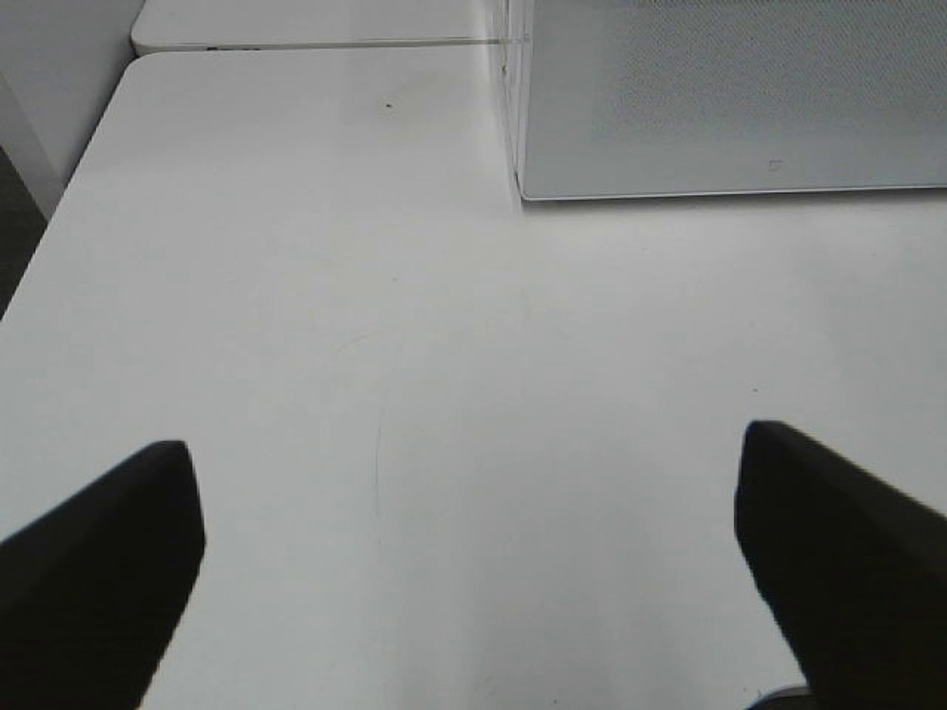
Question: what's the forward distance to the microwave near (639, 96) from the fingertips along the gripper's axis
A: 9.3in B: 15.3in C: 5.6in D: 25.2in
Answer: B

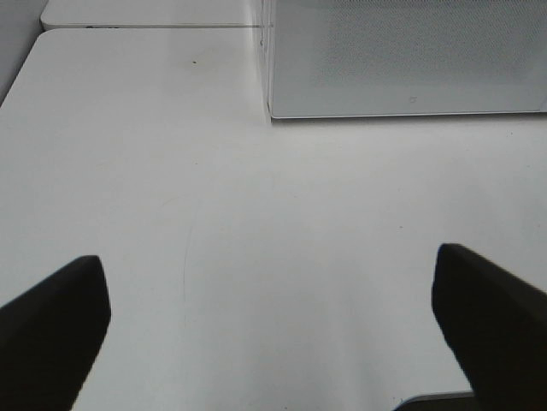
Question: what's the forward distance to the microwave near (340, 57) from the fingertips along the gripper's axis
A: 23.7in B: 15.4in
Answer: B

